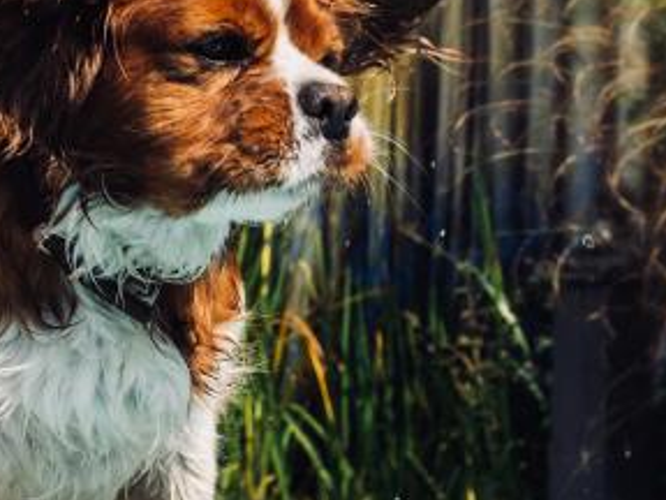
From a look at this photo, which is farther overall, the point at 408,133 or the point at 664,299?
the point at 408,133

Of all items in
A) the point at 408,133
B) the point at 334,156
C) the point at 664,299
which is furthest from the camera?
the point at 408,133

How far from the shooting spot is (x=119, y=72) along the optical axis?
2.46 m

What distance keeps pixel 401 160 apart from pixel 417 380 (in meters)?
0.89

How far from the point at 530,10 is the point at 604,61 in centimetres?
53

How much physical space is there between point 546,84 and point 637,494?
127 cm

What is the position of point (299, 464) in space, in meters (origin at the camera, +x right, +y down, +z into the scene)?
(-0.10, 0.65, 5.77)

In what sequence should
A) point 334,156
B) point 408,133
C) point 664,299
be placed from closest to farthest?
point 334,156 → point 664,299 → point 408,133

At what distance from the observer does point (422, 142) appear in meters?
5.98

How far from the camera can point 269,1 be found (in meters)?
2.43

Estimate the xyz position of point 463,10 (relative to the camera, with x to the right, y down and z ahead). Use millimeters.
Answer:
(402, -736, 5866)

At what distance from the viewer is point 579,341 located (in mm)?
5095

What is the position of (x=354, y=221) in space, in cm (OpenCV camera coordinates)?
(7, -9, 598)

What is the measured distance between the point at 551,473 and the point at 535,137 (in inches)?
41.0

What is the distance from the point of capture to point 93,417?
2.45 metres

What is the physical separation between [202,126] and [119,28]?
0.19m

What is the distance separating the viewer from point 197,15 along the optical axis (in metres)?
2.40

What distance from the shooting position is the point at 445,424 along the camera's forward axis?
5.43m

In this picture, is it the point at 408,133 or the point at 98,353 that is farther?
the point at 408,133

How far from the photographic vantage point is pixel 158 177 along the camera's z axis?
2.42 meters

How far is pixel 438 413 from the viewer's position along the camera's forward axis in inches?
216

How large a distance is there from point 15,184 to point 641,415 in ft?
9.57

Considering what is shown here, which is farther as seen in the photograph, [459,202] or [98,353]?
[459,202]
